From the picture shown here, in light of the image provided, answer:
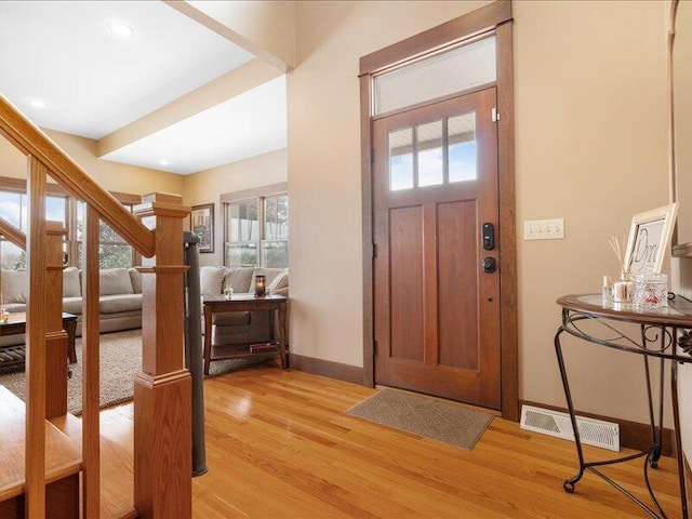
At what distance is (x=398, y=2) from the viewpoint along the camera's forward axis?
2.56 m

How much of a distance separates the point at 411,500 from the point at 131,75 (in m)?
4.60

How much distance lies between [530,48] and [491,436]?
2.19m

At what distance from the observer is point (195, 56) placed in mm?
3516

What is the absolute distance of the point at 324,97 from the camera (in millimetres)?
2951

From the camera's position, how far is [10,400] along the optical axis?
4.44 ft

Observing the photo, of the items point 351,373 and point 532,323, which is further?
point 351,373

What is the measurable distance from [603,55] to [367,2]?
171 cm

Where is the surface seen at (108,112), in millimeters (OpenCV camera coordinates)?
(-3172, -1958, 4742)

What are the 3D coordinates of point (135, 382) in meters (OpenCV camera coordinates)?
(-0.59, 0.35, 1.00)

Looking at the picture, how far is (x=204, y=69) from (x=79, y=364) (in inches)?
128

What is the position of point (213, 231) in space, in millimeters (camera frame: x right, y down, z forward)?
(-2416, -503, 6473)

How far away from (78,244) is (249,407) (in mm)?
5131

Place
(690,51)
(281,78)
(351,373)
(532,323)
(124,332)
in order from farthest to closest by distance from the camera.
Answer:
(124,332) → (281,78) → (351,373) → (532,323) → (690,51)

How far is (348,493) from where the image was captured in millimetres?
1436

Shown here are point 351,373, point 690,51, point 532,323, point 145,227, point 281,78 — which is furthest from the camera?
point 281,78

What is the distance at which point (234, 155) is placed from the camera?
19.0 feet

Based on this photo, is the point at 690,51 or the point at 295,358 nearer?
the point at 690,51

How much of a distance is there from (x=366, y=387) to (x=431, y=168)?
1655mm

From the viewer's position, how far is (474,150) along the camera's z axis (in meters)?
2.27

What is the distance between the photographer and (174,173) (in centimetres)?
681

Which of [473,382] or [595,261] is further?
[473,382]

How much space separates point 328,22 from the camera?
2932mm
